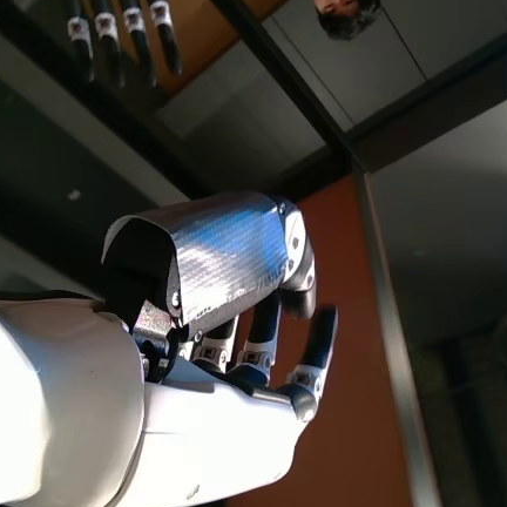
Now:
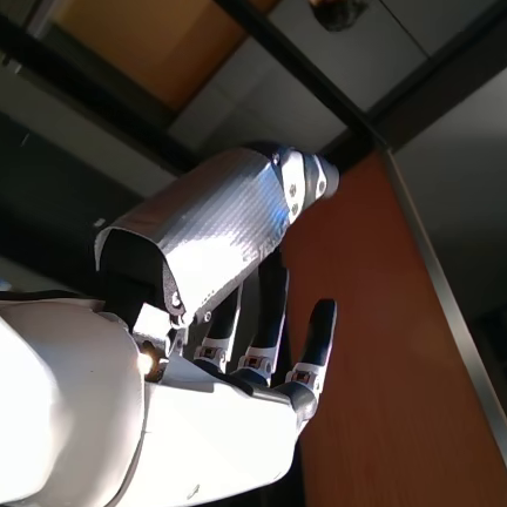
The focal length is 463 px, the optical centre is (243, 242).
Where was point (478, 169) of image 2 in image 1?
[457, 198]
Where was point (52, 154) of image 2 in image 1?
[33, 118]
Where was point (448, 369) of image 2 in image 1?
[384, 419]
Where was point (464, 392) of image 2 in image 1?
[394, 447]
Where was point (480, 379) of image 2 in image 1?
[412, 436]
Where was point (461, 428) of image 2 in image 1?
[386, 484]
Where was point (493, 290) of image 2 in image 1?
[454, 317]
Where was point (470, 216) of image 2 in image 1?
[442, 243]
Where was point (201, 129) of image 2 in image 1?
[190, 116]
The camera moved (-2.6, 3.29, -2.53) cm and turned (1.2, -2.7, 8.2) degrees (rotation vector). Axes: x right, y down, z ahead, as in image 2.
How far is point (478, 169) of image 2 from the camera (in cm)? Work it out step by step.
Match in image 1: (457, 198)
Lens distortion: small
With the camera's turn undone = (457, 198) rotated by (-1.2, 2.7, -8.2) degrees = (475, 175)
Shift in y = 175 - 169 = 6 px, too small to triangulate
Estimated depth ≈ 233.2 cm
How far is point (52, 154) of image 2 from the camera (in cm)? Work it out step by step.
Match in image 1: (33, 118)
Lens distortion: small
With the camera's turn undone = (33, 118) rotated by (-1.2, 2.7, -8.2) degrees = (45, 160)
Shift in x = 45 - 52 = -7 px, too small to triangulate
Estimated depth ≈ 253.9 cm
